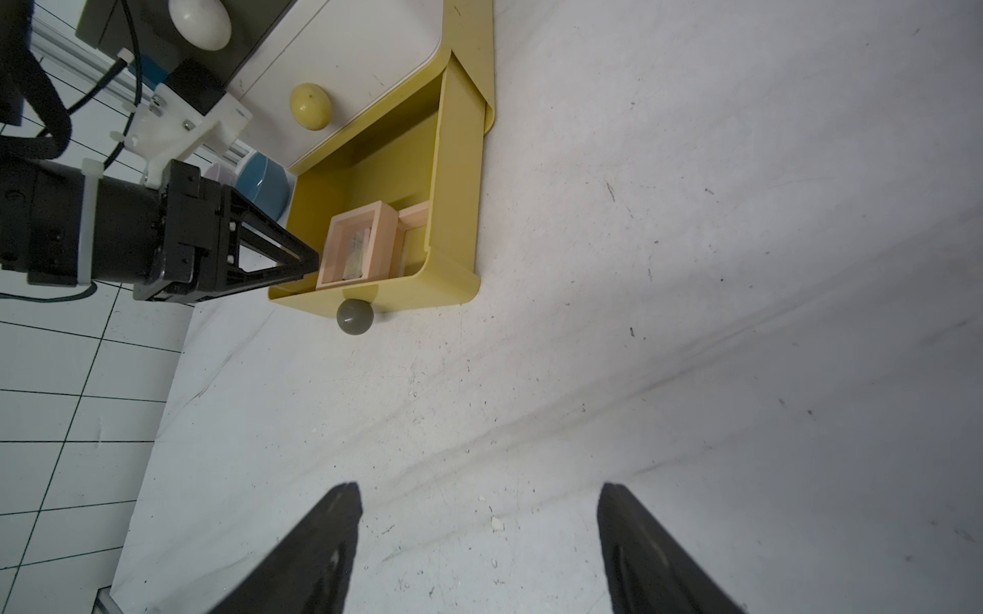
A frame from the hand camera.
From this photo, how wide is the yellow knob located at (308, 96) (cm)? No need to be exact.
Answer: 3 centimetres or so.
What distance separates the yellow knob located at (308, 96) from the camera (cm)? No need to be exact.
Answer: Close to 24 centimetres.
